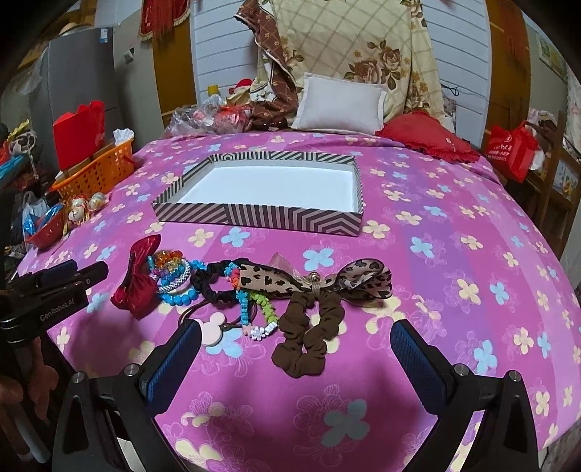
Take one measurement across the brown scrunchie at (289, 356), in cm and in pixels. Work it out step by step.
Real size: about 4.1 cm
Opposite edges: (278, 320), (325, 339)
Size in pixels = sqrt((325 - 278)^2 + (339 - 320)^2) = 51 px
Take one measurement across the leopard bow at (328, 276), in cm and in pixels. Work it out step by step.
Real size: about 12.9 cm
Opposite edges: (240, 274), (390, 279)
Size in pixels = sqrt((390 - 240)^2 + (279 - 274)^2) = 150 px
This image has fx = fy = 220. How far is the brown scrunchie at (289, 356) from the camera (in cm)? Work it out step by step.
Depth = focal length * real size / size in pixels = 220 * 4.1 / 51 = 17.7 cm
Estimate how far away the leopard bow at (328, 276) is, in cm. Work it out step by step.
Depth = focal length * real size / size in pixels = 220 * 12.9 / 150 = 18.9 cm
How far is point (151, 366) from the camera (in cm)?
6.5
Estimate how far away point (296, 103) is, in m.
0.886
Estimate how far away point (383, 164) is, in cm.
48.7
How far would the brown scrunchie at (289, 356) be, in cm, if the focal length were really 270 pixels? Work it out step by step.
Depth = focal length * real size / size in pixels = 270 * 4.1 / 51 = 21.7 cm
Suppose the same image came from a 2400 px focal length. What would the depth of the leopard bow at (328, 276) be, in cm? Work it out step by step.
Depth = focal length * real size / size in pixels = 2400 * 12.9 / 150 = 206.4 cm
